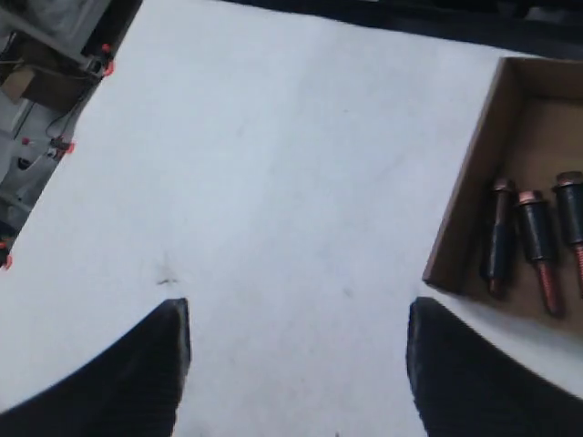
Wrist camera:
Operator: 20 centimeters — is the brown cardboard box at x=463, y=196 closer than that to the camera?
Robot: no
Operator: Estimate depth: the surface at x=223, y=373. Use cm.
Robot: Somewhere near 36.7 centimeters.
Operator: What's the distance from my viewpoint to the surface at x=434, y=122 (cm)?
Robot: About 33.4 centimeters.
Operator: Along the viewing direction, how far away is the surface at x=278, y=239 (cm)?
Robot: The surface at x=278, y=239 sits about 37.8 centimeters away.
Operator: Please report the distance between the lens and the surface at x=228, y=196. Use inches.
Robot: I'd say 16.8 inches.
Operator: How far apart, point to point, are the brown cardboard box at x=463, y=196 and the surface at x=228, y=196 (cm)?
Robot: approx 22.6 centimeters
